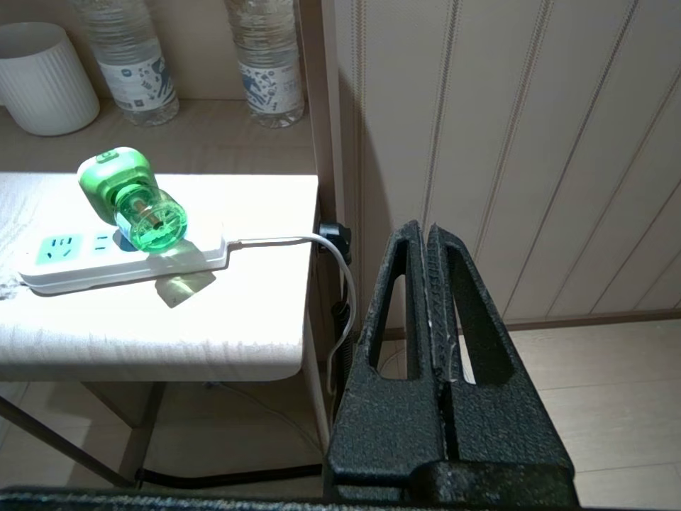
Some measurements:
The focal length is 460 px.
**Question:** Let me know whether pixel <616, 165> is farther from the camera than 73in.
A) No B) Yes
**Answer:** A

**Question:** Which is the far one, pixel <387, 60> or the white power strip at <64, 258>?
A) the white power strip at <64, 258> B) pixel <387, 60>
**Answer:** B

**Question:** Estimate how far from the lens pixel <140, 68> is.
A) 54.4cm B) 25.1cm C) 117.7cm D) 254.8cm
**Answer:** A

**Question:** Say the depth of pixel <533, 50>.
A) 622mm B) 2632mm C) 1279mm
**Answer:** A

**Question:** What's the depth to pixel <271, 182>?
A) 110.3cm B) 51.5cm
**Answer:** B

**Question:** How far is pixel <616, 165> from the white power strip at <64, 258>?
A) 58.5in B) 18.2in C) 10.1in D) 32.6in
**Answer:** D

